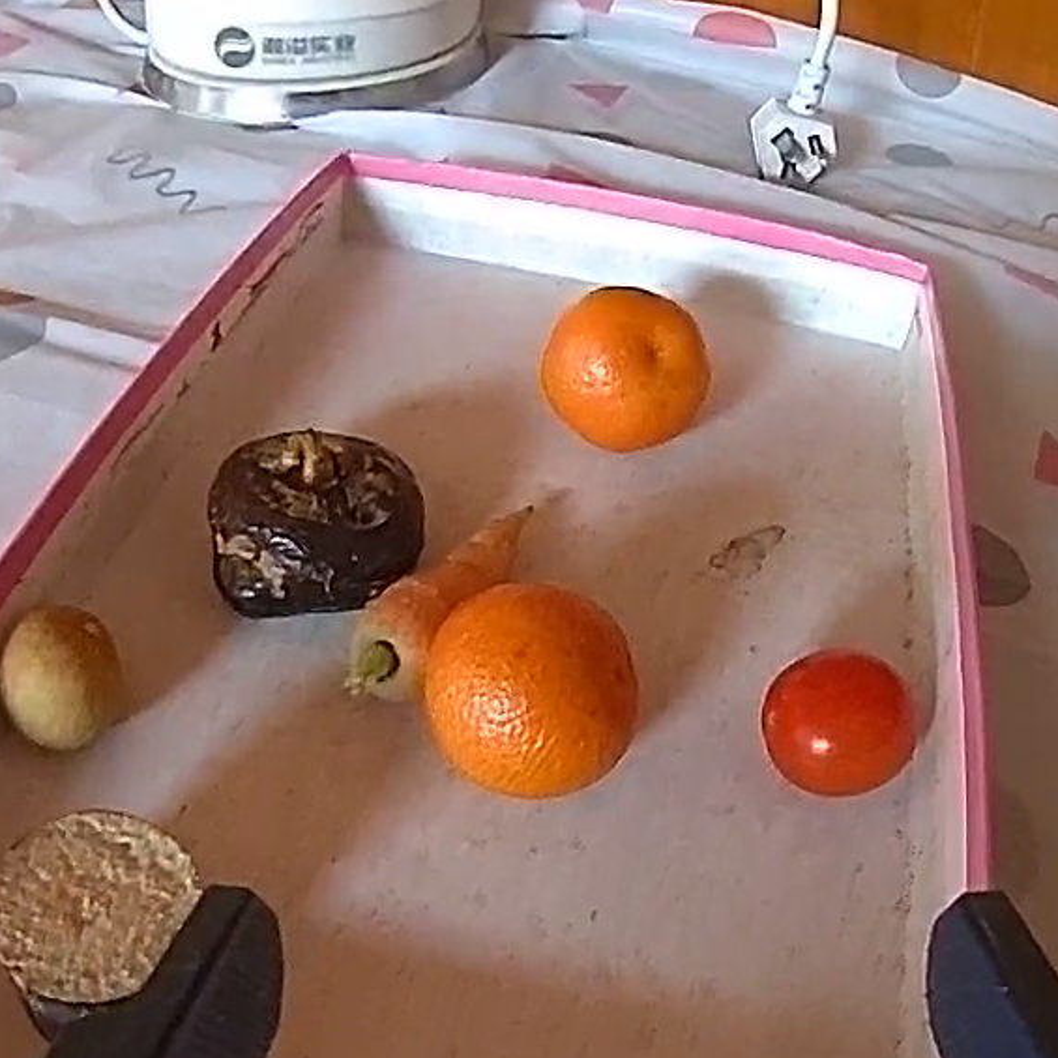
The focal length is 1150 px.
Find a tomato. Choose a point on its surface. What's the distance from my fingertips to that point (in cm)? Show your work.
Where the fingertips would meet: at (598, 898), depth: about 13.1 cm
Tomato: at (837, 721), depth: about 20.9 cm
Ahead = object depth - fingertip depth = 20.9 - 13.1 = 7.8 cm
Right of the fingertips: about 4.4 cm
Down from the fingertips: about -1.2 cm
Straight-line distance = sqrt(ahead^2 + right^2 + down^2) = sqrt(7.8^2 + 4.4^2 + (-1.2)^2) = 9.0 cm
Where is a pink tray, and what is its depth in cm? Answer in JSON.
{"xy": [959, 605], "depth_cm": 22.6}
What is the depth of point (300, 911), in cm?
19.2
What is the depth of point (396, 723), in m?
0.222
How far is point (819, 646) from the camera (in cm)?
25.1
